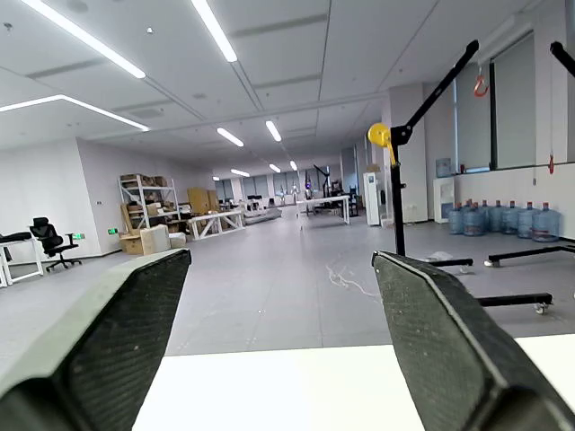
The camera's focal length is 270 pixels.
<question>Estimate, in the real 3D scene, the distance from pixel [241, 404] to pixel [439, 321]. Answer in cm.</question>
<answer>35.2</answer>
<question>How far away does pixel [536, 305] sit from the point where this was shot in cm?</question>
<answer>154.1</answer>
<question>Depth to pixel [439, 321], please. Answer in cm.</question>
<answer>6.4</answer>
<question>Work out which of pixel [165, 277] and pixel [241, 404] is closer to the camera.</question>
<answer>pixel [165, 277]</answer>
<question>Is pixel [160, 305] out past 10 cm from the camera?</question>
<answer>no</answer>
